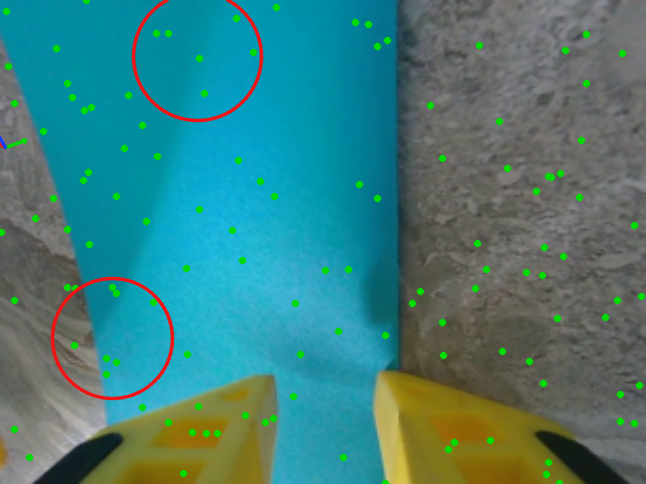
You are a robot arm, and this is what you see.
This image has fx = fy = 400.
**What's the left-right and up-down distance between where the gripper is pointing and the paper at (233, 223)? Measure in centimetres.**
Left 2.2 centimeters; up 3.6 centimeters

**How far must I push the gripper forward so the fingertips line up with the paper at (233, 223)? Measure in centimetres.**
Roughly 1.7 centimeters

